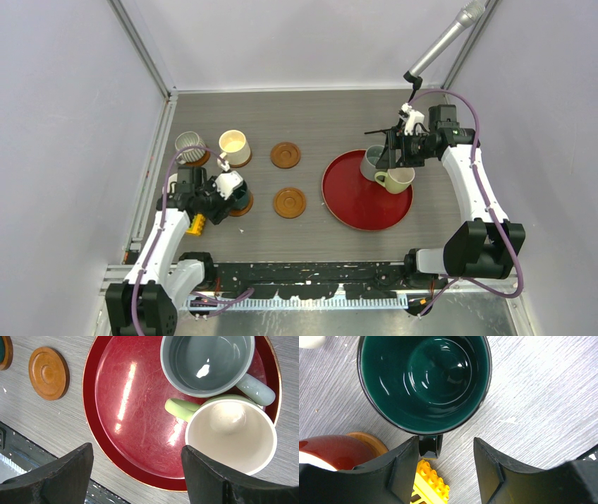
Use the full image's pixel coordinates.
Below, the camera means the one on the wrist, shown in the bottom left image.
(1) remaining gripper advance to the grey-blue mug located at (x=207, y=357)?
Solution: 15.1cm.
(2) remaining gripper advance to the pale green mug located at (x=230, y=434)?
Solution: 7.7cm.
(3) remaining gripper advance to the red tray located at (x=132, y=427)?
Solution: 13.4cm.
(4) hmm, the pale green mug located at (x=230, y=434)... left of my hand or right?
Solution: Right.
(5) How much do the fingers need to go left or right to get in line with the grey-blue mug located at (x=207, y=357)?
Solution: Right 9.6cm.
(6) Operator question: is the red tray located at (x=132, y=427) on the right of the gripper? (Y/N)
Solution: N.
